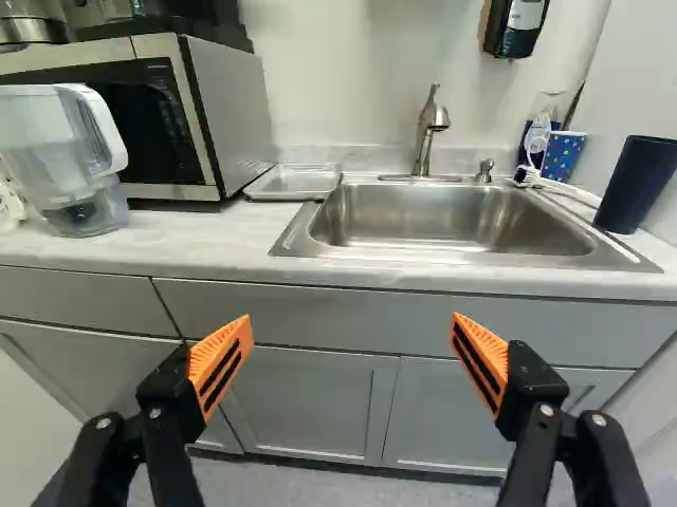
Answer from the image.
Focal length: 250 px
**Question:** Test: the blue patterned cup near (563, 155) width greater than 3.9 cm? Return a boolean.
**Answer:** true

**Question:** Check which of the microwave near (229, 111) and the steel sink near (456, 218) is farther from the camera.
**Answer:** the steel sink

